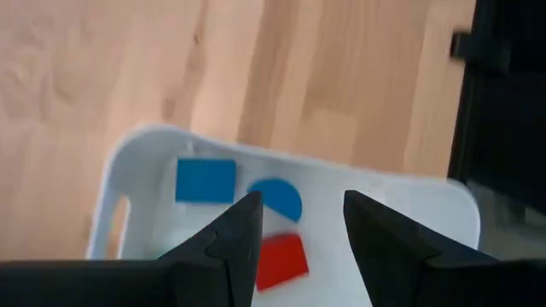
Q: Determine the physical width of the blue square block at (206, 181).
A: 0.040 m
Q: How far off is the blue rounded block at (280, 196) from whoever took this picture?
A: 0.218 m
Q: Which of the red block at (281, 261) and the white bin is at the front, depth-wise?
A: the white bin
